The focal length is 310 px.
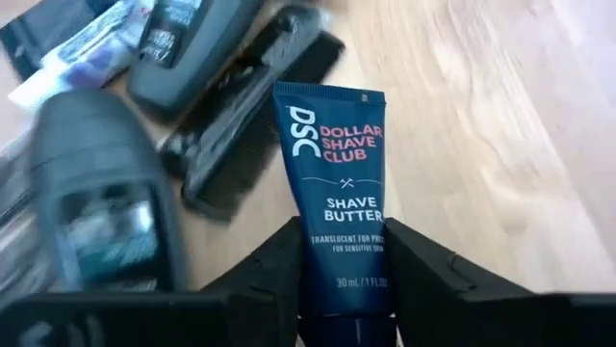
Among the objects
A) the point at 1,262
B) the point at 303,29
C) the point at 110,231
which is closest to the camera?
the point at 110,231

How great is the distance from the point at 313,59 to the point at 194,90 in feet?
0.228

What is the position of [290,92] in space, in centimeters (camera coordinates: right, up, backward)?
(-0.7, 2.8, -10.4)

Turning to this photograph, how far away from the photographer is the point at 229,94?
172 millimetres

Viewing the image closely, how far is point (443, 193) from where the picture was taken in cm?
16.4

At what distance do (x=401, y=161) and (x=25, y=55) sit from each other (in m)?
0.212

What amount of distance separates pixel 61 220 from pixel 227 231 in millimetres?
64

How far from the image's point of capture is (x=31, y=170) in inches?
4.71

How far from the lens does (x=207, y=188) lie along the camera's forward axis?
15.3cm

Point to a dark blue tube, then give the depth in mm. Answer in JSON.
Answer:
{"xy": [331, 165], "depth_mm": 98}

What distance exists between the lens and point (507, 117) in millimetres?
182

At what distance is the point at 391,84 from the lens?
0.607 ft

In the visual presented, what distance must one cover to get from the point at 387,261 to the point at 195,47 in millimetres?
132

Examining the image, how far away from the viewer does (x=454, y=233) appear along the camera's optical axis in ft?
0.514

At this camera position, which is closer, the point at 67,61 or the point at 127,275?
the point at 127,275

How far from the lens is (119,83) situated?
17.5cm

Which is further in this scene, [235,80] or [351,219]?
[235,80]

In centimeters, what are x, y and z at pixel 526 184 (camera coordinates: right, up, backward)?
(11.6, -0.5, -16.8)
